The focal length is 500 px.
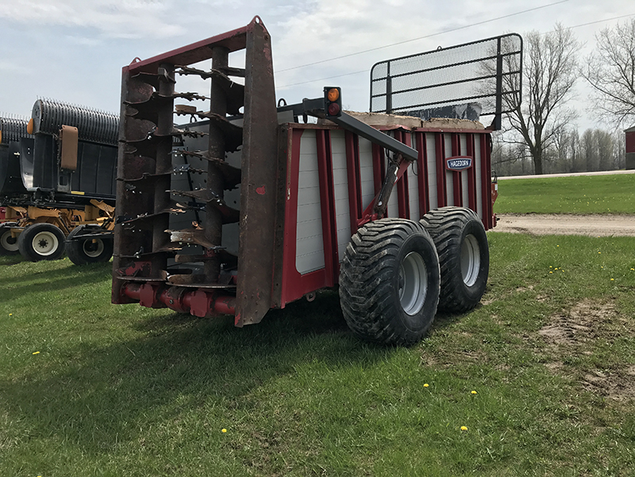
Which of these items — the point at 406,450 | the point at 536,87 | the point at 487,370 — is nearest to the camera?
the point at 406,450

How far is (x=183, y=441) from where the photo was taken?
3.01m

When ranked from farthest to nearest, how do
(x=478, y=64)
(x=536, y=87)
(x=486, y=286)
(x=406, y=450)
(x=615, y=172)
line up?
(x=536, y=87) > (x=615, y=172) > (x=478, y=64) > (x=486, y=286) > (x=406, y=450)

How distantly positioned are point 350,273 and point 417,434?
141cm

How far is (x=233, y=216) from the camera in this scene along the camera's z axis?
13.6 feet

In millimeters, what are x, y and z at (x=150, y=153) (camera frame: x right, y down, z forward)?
(-1501, -759, 4492)

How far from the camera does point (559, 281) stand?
6.14 m

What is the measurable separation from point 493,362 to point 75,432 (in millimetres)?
3021

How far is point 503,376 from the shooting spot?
3648 mm

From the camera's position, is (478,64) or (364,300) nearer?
(364,300)

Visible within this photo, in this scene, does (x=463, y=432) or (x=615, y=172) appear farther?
(x=615, y=172)

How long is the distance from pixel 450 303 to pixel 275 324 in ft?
5.85

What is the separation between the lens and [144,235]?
189 inches

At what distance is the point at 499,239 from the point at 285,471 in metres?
8.07

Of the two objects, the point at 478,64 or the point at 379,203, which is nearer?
the point at 379,203

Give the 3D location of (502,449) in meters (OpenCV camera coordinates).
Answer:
(1.01, 1.15, 2.74)

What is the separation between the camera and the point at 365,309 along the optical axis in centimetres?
394

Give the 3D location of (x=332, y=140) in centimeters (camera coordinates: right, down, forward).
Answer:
(13, -85, 433)

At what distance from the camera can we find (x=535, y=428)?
9.64ft

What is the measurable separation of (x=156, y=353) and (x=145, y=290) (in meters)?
0.60

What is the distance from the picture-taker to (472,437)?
2.87 m

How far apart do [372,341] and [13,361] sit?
128 inches

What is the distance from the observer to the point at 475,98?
7.24 metres
